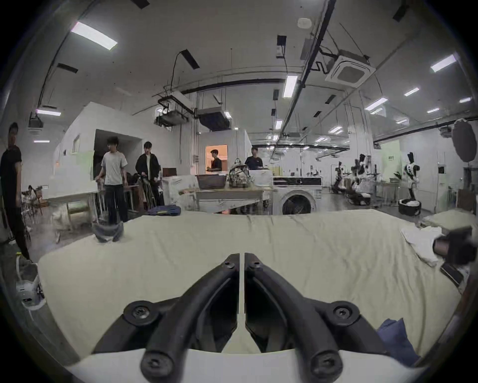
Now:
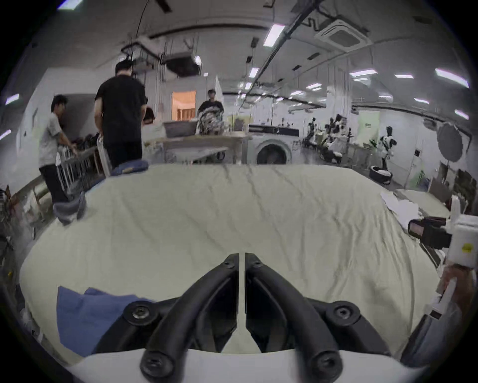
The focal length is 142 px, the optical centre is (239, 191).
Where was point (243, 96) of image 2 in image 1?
[272, 147]
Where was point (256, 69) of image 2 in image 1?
[281, 121]
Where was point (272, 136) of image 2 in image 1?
[296, 187]
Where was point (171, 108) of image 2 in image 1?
[206, 160]
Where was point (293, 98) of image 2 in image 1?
[318, 144]
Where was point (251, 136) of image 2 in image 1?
[276, 188]
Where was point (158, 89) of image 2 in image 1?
[193, 142]
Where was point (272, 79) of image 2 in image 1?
[297, 129]
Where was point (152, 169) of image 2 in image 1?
[184, 214]
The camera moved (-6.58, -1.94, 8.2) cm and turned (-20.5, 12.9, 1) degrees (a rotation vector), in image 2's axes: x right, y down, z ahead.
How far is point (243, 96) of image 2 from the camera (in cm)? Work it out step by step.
In image 1: (272, 147)
Lens distortion: too large to triangulate
Depth ≈ 641.1 cm
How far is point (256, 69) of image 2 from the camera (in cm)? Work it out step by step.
In image 1: (281, 121)
Lens distortion: too large to triangulate
Depth ≈ 496.6 cm
